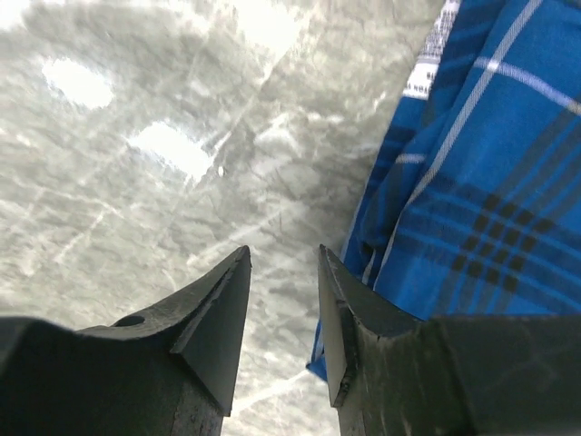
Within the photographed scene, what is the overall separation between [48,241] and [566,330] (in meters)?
0.242

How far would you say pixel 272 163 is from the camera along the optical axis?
0.191 metres

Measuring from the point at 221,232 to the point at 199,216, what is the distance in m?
0.015

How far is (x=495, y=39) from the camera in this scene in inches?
5.32

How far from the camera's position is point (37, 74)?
17.5 cm

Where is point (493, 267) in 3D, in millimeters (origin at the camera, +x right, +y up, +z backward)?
(92, -24, -166)

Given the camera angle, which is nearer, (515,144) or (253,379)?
(515,144)

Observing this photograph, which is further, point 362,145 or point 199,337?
point 362,145

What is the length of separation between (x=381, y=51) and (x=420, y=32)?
0.067ft

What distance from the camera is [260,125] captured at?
184 millimetres

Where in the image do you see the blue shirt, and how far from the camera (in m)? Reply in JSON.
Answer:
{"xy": [490, 182], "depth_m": 0.152}

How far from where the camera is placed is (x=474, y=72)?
0.139m

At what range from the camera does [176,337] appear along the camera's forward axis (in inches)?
2.66

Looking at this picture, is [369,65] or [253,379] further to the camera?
[253,379]

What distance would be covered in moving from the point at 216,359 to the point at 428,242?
4.23 inches

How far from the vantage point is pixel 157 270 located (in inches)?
8.33

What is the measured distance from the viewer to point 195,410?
7.7 cm

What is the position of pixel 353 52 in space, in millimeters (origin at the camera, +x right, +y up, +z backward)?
(27, 80, -173)
